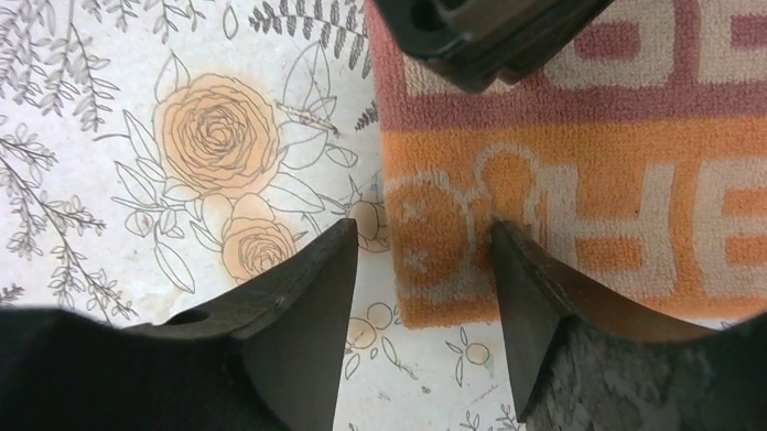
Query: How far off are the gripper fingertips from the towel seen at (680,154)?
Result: 0.077 m
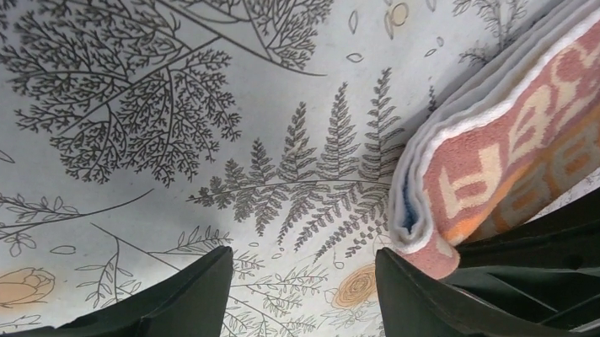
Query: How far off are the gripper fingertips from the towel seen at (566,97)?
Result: 0.158 m
